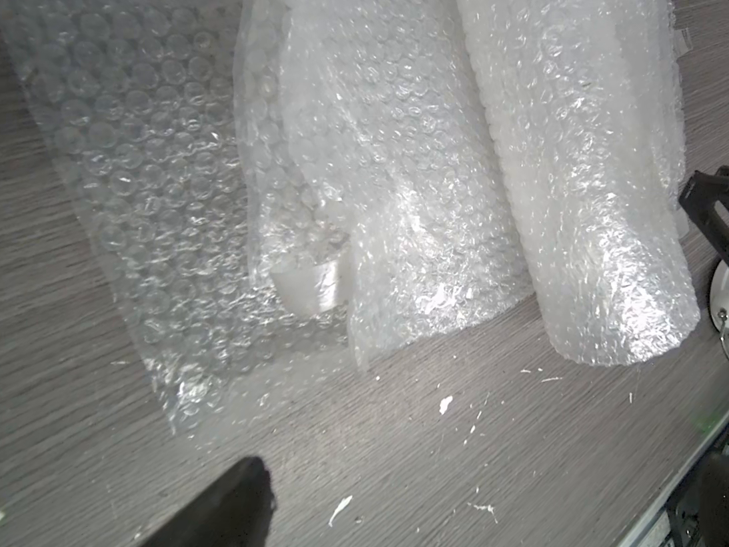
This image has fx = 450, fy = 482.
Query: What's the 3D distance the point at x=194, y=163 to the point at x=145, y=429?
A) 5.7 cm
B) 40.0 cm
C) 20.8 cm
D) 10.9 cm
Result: D
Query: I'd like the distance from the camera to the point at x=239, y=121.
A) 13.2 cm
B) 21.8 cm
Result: B
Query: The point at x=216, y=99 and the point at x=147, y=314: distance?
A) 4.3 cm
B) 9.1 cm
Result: B
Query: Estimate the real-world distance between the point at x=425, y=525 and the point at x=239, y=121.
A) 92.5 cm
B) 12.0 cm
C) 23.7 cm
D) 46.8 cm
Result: C
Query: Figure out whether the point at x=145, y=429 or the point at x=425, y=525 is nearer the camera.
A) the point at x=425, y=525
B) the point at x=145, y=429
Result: B
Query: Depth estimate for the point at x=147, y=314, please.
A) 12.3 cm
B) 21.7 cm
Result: B
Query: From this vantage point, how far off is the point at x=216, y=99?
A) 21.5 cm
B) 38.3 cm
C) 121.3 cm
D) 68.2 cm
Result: A
